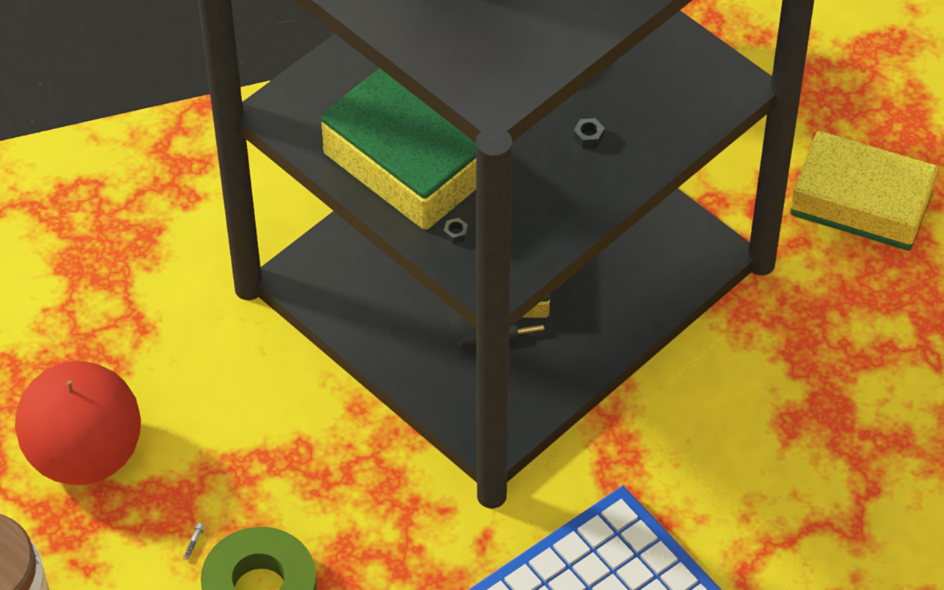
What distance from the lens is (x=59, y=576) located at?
1.676 meters

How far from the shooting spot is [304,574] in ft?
5.428

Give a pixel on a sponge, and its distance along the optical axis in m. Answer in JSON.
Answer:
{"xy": [863, 190], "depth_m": 1.811}

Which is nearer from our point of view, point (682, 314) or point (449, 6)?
point (449, 6)

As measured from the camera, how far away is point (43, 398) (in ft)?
5.477

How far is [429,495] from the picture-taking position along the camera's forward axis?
5.606ft

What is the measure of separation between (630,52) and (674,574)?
32.2 centimetres

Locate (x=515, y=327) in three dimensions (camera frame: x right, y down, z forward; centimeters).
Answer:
(2.8, 2.1, 175.6)

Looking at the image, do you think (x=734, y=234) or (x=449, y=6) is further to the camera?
(x=734, y=234)

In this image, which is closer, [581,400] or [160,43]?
[581,400]

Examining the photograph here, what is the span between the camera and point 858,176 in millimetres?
1818

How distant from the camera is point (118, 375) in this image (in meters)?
1.700

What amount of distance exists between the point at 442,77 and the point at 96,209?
46.6 centimetres

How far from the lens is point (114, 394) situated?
1.677 metres

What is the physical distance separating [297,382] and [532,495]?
173 mm

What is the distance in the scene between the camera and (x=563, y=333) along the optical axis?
1764mm

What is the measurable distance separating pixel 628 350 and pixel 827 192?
17.9 centimetres

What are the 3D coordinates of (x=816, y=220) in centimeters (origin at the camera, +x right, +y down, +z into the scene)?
(23.2, -5.0, 183.0)
